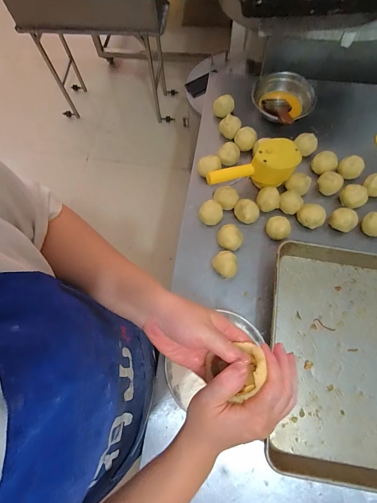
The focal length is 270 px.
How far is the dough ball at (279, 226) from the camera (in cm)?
61.8
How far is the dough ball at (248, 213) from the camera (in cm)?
64.1
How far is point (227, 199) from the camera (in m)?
0.634
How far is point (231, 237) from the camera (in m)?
0.601
